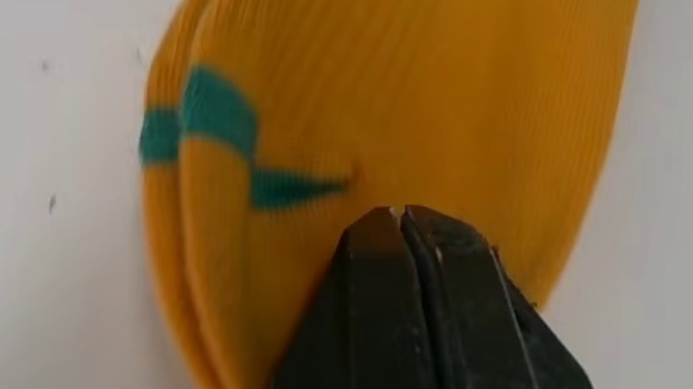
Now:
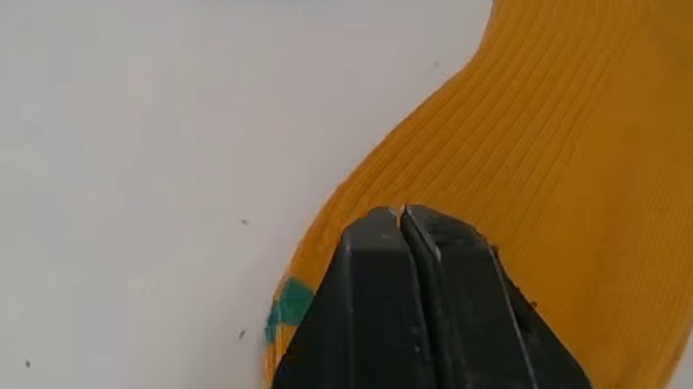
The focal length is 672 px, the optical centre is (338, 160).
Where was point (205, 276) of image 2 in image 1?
out of view
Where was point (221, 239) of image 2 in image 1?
[6, 93]
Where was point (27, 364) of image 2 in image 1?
out of view
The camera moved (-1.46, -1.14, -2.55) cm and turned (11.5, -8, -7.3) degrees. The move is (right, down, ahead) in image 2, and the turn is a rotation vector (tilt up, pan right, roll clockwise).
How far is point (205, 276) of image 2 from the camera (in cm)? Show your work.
Same point in image 1: out of view, so can't triangulate
Depth by eye: about 14.3 cm
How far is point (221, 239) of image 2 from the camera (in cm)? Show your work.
Same point in image 1: (6, 93)
Lens distortion: small
Corrected for the turn = (6, 93) rotated by (-11.5, 8, 7.3) degrees = (119, 195)
Disparity in x = 119 - 221 = -102 px
Pixels from centre = 119 - 338 = -219 px
Depth = (focal length * move right - pixels from centre * move ahead) / disparity = (672 * (-1.46) - (-219) * (-2.55)) / (-102) = (-981.12 - 558.45) / (-102) = -1539.57 / (-102) = 15.1 cm
